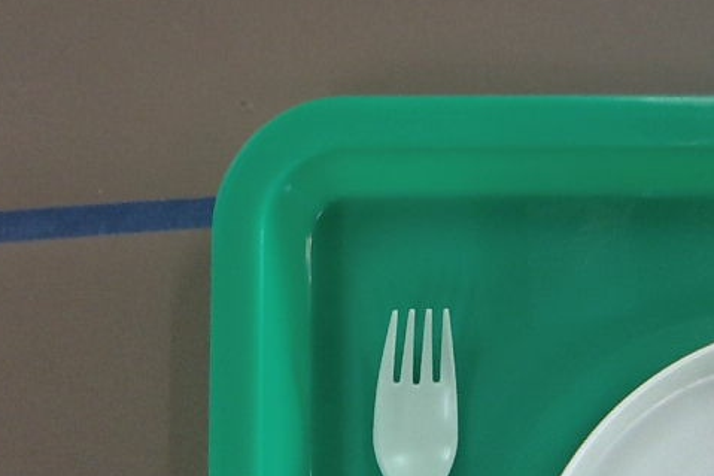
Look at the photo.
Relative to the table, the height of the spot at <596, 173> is 1.8 centimeters.
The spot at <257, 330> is 3.5 centimeters above the table.
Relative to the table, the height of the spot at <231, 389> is 3.5 centimeters.
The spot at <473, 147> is 3.5 centimeters above the table.
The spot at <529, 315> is 0.0 centimeters above the table.
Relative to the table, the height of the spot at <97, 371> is 0.0 centimeters.
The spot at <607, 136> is 3.5 centimeters above the table.
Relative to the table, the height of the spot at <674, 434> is 1.5 centimeters.
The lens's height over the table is 22.5 centimeters.
